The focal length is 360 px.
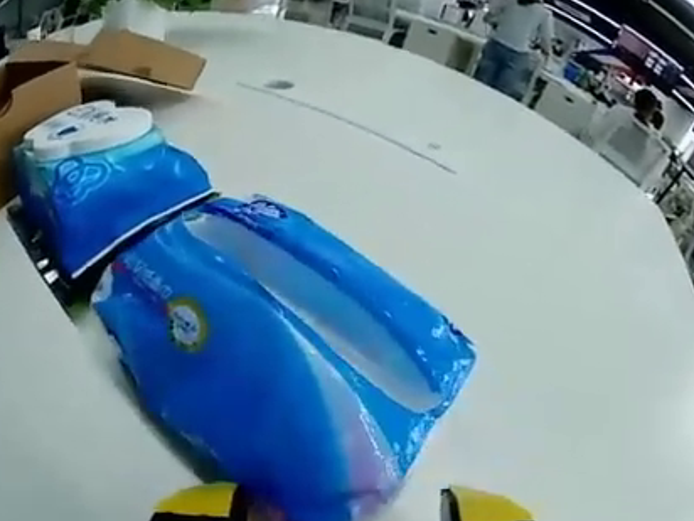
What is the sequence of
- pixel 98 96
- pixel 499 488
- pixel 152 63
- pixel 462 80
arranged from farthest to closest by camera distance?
pixel 462 80, pixel 98 96, pixel 152 63, pixel 499 488

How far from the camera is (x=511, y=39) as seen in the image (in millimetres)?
1970

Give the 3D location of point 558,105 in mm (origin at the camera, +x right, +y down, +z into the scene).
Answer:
(1669, -1332, 2323)

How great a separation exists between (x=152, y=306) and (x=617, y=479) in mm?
266

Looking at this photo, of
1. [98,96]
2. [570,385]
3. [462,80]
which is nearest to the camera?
[570,385]

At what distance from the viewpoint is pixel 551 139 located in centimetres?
59.4

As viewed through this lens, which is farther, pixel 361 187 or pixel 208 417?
pixel 361 187

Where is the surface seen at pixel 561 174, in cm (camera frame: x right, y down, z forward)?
(31.7, -14.2, 45.5)

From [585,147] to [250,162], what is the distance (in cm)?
79.4

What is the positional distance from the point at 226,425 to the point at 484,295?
0.180 metres

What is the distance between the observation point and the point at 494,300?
220mm

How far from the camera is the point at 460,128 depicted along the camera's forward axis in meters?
0.444

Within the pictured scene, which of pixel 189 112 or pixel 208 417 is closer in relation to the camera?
pixel 208 417

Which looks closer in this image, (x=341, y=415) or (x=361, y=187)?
(x=341, y=415)

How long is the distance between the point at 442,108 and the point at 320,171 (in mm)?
310

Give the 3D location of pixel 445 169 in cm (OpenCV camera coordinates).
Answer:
(9.6, -9.2, 33.7)

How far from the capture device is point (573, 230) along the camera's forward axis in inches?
13.16

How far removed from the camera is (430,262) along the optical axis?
23.1 centimetres

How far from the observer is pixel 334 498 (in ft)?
0.263

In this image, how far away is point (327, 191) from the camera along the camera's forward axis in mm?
263

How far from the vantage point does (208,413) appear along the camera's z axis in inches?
3.93

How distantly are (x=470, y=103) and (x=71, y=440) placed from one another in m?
0.682

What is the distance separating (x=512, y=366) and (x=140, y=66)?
0.390m
